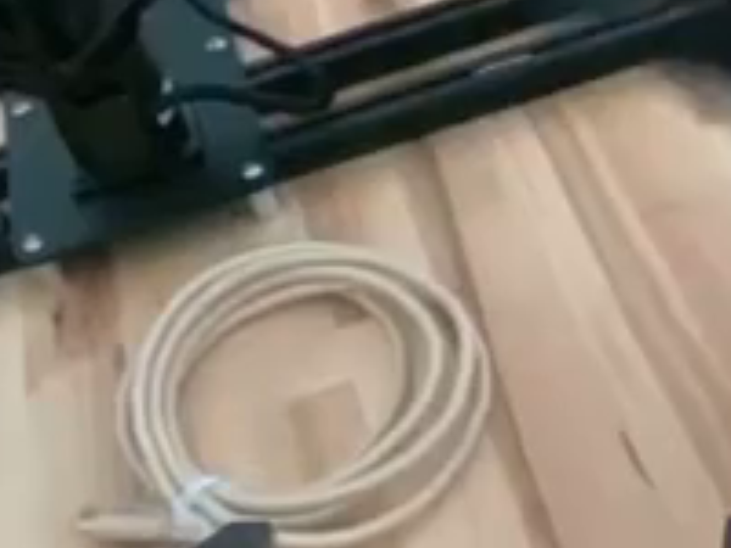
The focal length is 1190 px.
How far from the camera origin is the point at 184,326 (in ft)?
1.65

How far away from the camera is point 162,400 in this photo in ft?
1.57

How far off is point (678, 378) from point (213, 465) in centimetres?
18.5

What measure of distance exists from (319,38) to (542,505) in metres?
0.29

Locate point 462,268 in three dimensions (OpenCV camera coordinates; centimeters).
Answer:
(4.2, -0.1, 51.6)

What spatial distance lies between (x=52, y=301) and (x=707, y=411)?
300 millimetres

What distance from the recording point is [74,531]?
46.3cm

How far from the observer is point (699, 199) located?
1.680 feet

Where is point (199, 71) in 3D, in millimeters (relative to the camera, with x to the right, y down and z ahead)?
(-82, -99, 599)

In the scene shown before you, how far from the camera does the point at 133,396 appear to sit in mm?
489

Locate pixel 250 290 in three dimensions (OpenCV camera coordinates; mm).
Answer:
(-50, 8, 519)

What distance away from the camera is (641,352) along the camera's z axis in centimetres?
46.4

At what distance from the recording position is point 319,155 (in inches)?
22.64

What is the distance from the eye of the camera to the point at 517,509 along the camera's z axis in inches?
16.85

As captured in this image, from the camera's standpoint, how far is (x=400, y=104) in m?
0.57

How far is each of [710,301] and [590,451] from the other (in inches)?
3.37

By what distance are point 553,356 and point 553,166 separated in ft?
0.36
